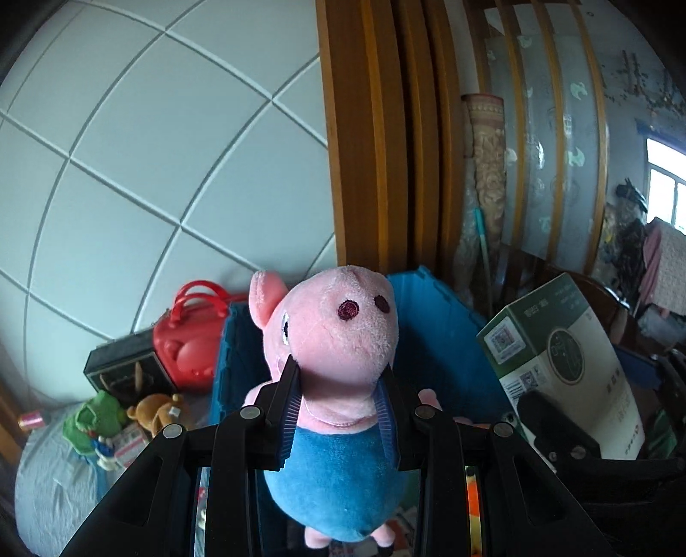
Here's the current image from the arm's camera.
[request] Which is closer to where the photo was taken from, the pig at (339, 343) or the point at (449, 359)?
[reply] the pig at (339, 343)
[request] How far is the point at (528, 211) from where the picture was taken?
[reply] approximately 101.4 centimeters
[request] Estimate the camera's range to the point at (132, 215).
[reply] approximately 50.9 centimeters
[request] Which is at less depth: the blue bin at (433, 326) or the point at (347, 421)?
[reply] the point at (347, 421)
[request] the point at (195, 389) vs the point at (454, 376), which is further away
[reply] the point at (195, 389)
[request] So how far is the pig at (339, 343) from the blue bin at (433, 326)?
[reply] approximately 44.1 centimeters
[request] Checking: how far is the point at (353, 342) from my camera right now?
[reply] approximately 9.4 centimeters
